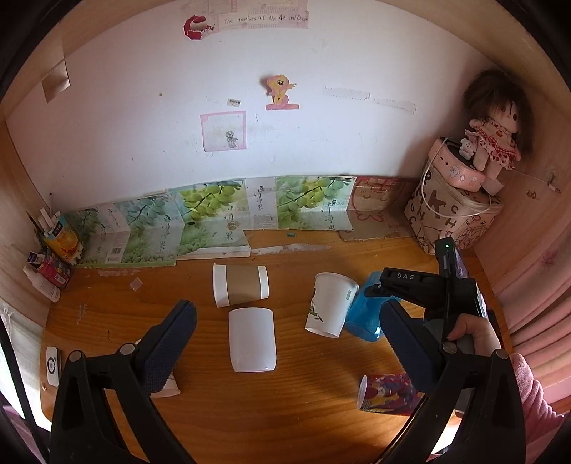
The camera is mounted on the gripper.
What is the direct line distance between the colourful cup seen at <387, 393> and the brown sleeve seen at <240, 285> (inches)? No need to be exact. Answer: Roughly 10 inches in a straight line.
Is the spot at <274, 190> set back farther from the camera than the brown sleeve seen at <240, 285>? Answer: Yes.
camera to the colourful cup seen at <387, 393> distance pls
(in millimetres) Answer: Roughly 204 millimetres from the viewpoint.
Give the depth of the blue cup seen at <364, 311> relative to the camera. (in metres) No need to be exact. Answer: Looks like 0.29 metres.
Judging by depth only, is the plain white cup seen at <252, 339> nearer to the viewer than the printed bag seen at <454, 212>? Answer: Yes.
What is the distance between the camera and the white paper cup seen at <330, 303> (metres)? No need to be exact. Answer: About 0.29 metres.
